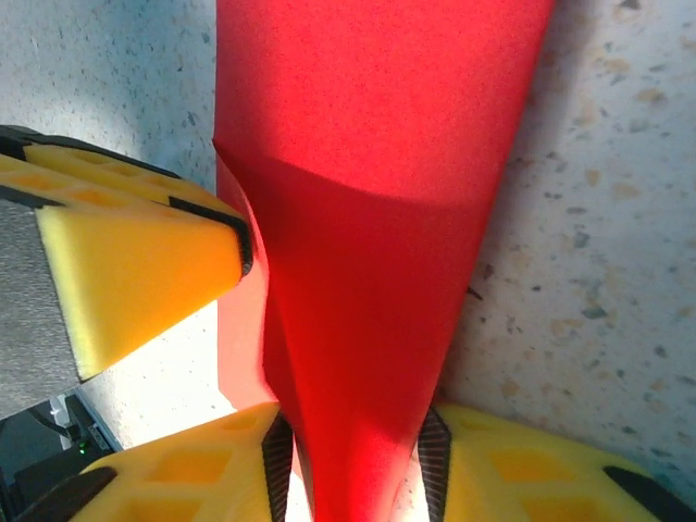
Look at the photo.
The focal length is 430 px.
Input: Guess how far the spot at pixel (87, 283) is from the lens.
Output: ~8.0 centimeters.
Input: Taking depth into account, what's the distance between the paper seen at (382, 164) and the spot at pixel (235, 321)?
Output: ~9.0 centimeters.
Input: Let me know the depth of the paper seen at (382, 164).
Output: ~8.2 centimeters.
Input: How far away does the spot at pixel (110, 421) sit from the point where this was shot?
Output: ~36.1 centimeters.
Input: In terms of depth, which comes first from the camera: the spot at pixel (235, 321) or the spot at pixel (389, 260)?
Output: The spot at pixel (389, 260).
